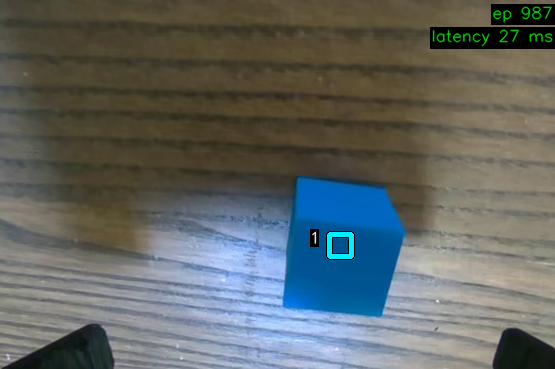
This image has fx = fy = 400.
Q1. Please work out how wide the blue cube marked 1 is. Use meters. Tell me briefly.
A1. Around 0.027 metres, I'd say.

